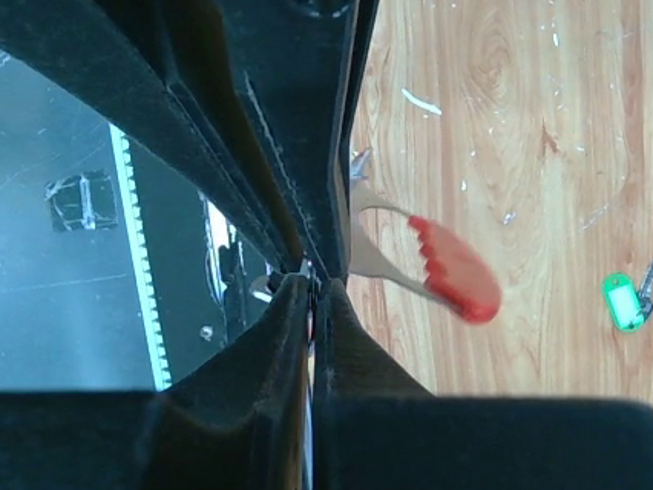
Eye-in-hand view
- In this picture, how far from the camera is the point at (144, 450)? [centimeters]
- 3.3cm.
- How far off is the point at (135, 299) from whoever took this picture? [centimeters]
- 49.9cm.
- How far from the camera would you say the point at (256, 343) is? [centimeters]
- 10.1cm.
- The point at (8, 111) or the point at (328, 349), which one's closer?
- The point at (328, 349).
